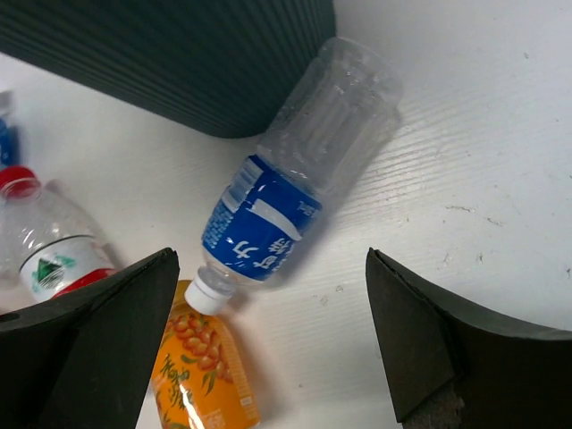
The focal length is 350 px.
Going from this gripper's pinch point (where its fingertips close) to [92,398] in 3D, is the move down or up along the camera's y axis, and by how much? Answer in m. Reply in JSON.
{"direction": "down", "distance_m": 0.027}

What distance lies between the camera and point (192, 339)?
0.234m

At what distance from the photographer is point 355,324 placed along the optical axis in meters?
0.258

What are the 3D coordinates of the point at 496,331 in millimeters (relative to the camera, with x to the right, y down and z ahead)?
(41, 22, 68)

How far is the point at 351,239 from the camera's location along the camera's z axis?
26.3 cm

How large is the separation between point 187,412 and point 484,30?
325 mm

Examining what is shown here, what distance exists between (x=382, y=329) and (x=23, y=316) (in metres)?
0.107

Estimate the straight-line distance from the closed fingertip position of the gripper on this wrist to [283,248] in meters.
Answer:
0.075

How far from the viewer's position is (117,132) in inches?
13.18

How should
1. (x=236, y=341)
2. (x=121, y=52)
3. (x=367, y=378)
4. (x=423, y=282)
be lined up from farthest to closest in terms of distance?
(x=236, y=341)
(x=367, y=378)
(x=121, y=52)
(x=423, y=282)

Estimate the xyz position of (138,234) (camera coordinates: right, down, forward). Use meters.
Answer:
(-0.136, 0.013, 0.320)

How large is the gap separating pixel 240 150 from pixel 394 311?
215mm

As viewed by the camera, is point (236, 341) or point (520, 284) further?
point (236, 341)

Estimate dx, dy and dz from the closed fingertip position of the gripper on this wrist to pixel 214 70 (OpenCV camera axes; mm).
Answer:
(-31, -95, 32)

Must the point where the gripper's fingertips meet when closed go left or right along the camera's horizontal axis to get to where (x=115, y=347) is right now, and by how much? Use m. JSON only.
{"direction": "left", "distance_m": 0.041}

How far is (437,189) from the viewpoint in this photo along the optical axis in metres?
0.247

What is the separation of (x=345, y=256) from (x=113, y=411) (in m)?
0.193

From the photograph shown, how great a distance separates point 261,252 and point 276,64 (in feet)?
0.381

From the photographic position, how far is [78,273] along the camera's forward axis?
276 millimetres

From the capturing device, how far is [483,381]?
0.063m

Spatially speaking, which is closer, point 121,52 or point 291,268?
point 121,52

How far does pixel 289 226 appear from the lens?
21.8cm

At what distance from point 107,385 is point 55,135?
353 mm

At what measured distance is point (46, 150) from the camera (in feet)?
1.184

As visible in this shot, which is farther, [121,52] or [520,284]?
[520,284]

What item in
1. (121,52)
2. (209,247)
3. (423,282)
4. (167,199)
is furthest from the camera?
(167,199)

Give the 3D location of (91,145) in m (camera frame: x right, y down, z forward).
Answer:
(-0.193, -0.074, 0.344)
